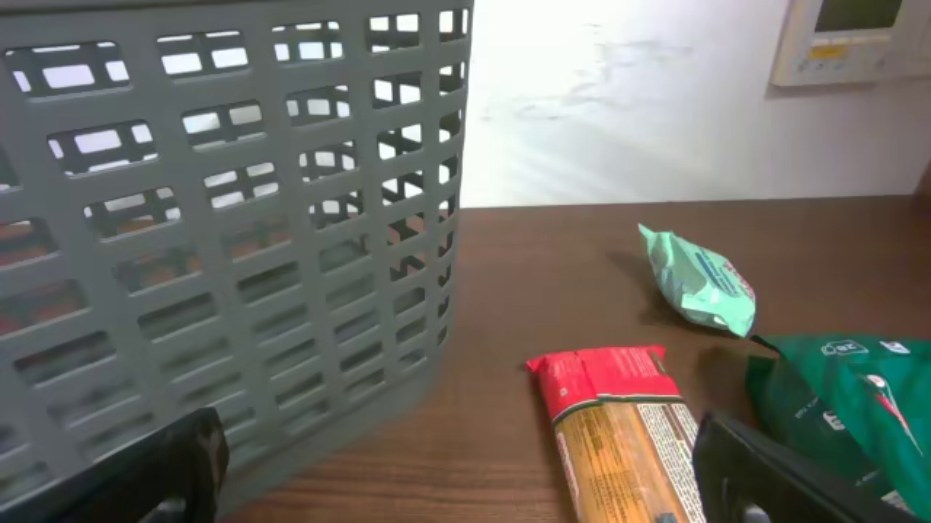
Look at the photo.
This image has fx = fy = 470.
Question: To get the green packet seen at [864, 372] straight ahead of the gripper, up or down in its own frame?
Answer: down

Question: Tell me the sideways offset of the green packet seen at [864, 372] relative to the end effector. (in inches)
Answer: 8.0 right

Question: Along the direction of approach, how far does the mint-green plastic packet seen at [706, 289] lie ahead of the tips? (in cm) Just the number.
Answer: 24.7

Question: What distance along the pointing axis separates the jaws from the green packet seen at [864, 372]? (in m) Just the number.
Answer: 0.120

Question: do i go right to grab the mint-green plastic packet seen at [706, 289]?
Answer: Yes.

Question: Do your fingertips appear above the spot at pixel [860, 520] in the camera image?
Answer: Yes.

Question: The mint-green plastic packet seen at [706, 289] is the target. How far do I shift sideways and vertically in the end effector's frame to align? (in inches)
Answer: 7.3 right, 3.9 down

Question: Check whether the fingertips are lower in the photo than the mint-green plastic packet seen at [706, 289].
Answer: Yes.

